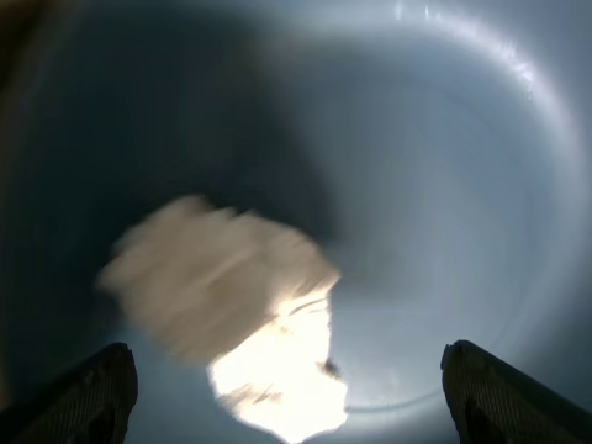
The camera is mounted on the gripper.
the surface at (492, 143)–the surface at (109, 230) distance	130 mm.
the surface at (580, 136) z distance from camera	138 mm.
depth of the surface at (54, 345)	118 mm.
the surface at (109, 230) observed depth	120 mm.
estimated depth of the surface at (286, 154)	128 mm.
